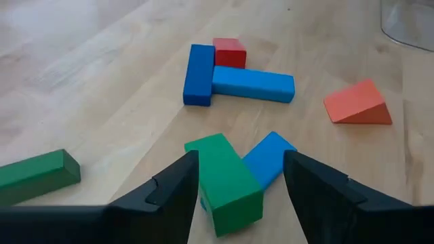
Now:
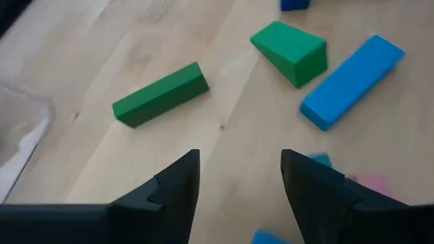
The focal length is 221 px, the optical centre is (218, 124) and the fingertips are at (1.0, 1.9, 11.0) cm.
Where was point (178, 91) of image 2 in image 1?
[24, 184]
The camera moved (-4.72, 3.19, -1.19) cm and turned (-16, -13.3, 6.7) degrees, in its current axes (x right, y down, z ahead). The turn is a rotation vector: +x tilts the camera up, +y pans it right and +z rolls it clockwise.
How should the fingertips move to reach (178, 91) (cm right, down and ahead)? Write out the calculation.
In image 1: (24, 184)
Lens distortion: small
Corrected for the turn = (24, 184) rotated by (16, 13.3, -6.7) degrees = (109, 132)
Parallax in x = 109 - 178 = -69 px
Pixels from centre = 109 - 218 = -109 px
Depth = (focal length × move right - pixels from centre × move ahead) / parallax = (221 × (-4.72) - (-109) × (-1.19)) / (-69) = (-1043.12 - 129.71) / (-69) = -1172.83 / (-69) = 17.0 cm
Right of the camera = (x - centre x) × depth / focal length = (178 - 218) × 17.0 / 221 = -3.1 cm
Down from the camera = (y - centre y) × depth / focal length = (91 - 124) × 17.0 / 221 = -2.5 cm
From the fingertips = (right, down, depth) - fingertips = (-3.1, -2.5, 17.0) - (1.0, 1.9, 11.0) = (-4.1, -4.4, 6.0) cm
Between the fingers? no
